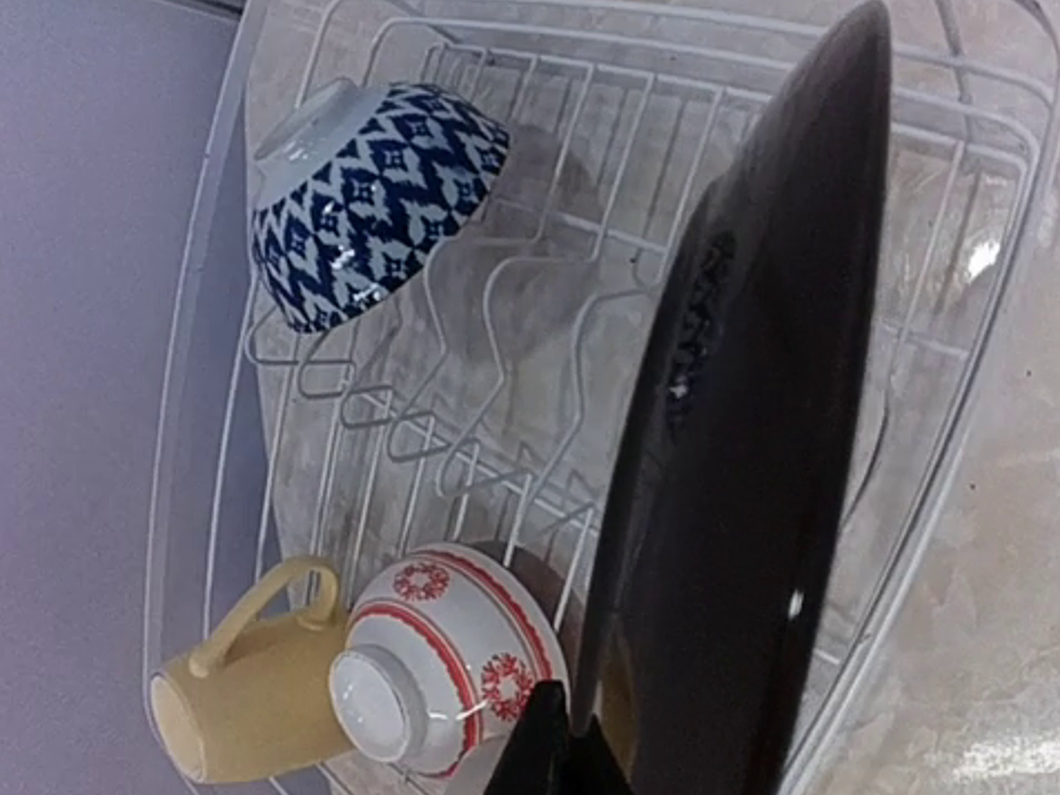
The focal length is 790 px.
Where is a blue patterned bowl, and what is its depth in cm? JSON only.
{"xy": [375, 172], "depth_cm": 25.5}
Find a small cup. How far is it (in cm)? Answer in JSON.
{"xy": [450, 651], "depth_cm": 28.3}
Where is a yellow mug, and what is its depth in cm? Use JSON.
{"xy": [241, 709], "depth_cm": 29.8}
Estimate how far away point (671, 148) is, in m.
0.31
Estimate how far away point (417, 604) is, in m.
0.30
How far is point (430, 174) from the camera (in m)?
0.26
